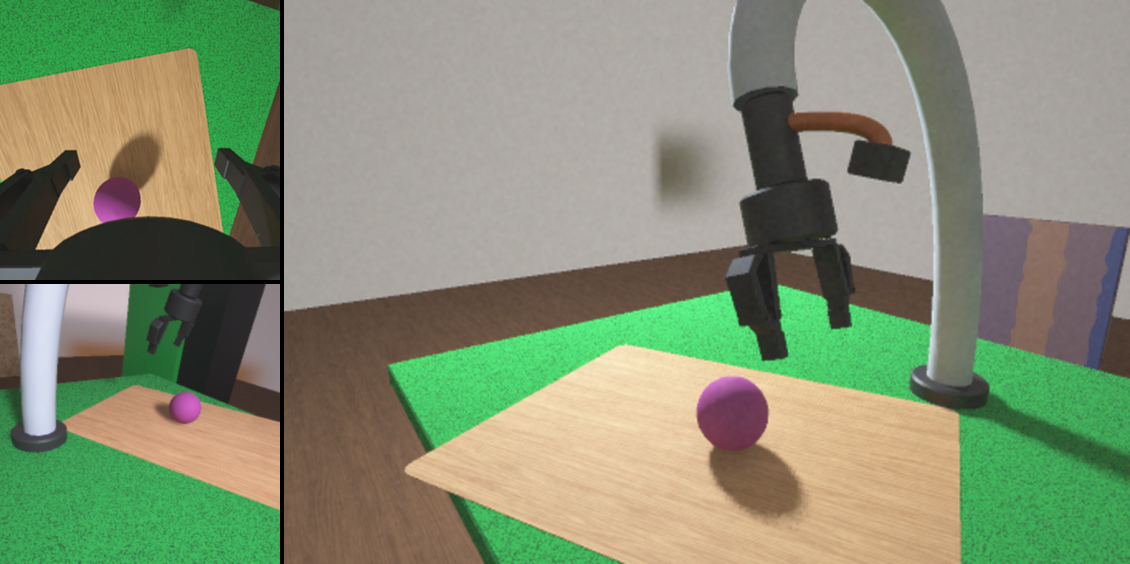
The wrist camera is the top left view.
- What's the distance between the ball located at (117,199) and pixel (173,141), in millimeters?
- roughly 134 millimeters
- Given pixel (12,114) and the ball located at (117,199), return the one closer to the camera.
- the ball located at (117,199)
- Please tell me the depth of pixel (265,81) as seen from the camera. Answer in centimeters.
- roughly 26.6 centimeters
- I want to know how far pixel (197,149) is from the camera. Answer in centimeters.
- roughly 27.8 centimeters
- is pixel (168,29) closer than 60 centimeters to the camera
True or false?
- true
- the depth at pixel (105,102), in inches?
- roughly 10.3 inches
